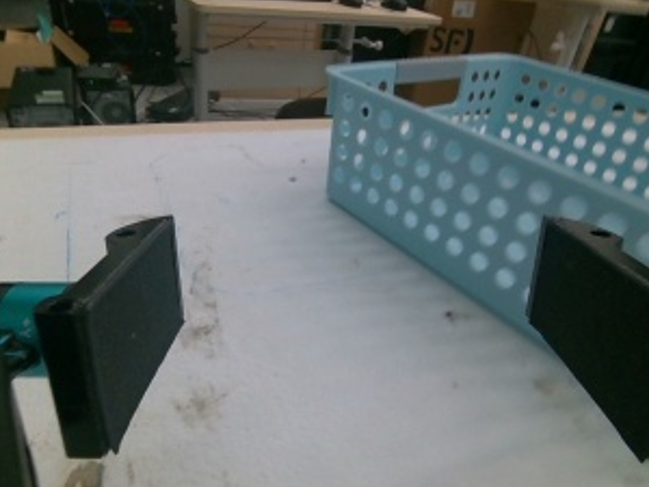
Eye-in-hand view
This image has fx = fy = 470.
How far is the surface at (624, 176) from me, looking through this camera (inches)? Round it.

13 inches

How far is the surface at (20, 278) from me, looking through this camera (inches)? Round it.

9 inches

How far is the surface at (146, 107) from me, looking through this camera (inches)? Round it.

87 inches

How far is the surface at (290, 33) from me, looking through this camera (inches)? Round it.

81 inches

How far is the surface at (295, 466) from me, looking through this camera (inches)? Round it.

6 inches

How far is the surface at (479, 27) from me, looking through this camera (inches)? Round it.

96 inches

